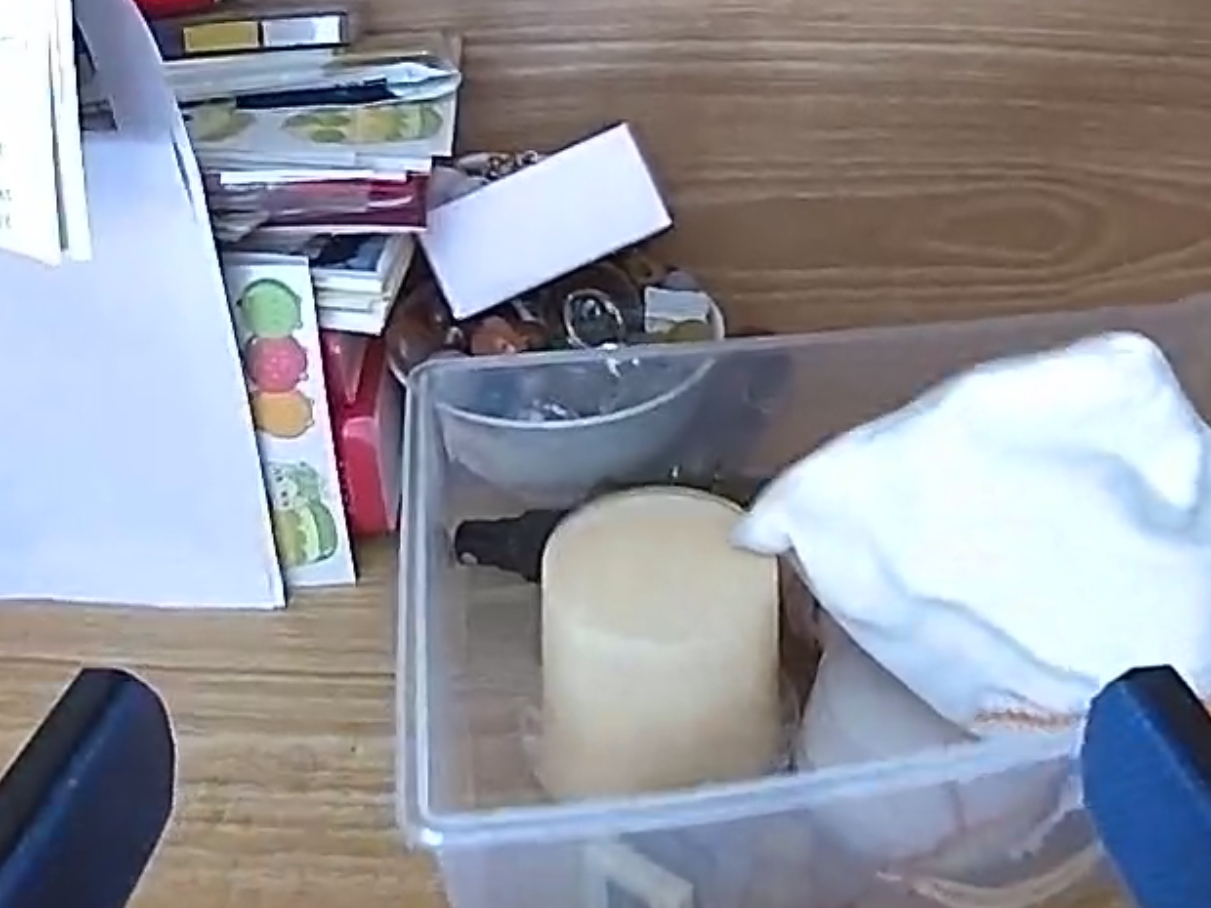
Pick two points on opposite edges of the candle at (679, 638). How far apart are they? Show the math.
Physical size ≈ 5.2 cm
Edges: (542, 649), (781, 630)
Size in the image = √((781 - 542)² + (649 - 630)²) = 240 px
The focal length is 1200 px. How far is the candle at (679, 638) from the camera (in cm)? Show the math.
Depth = focal length × physical size / size in the image = 1200 × 5.2 / 240 = 26.0 cm
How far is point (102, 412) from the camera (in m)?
0.314
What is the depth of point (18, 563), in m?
0.338
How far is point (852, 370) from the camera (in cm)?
34.4
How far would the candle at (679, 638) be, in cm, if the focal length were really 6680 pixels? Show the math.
Depth = focal length × physical size / size in the image = 6680 × 5.2 / 240 = 144.7 cm
